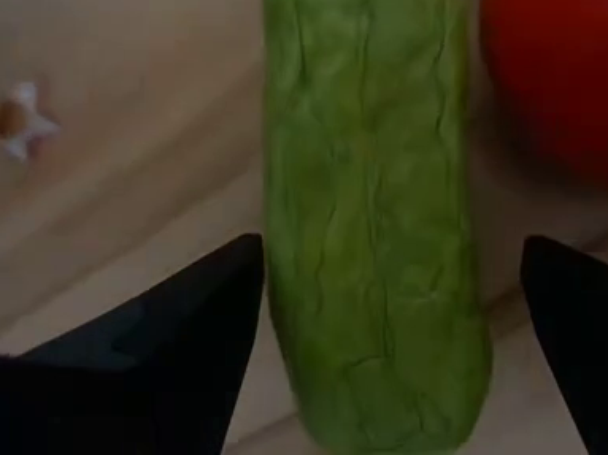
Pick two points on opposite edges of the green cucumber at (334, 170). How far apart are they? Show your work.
Actual size ≈ 3.2 cm
Opposite edges: (265, 176), (464, 161)
Size in the image = √((464 - 265)² + (176 - 161)²) = 200 px
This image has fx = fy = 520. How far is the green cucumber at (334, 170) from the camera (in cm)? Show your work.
Depth = focal length × actual size / size in the image = 520 × 3.2 / 200 = 8.3 cm
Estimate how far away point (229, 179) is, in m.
0.122
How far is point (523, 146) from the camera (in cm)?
11.9
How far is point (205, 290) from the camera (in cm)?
7.7
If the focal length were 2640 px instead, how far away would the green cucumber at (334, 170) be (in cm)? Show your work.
Depth = focal length × actual size / size in the image = 2640 × 3.2 / 200 = 42.2 cm
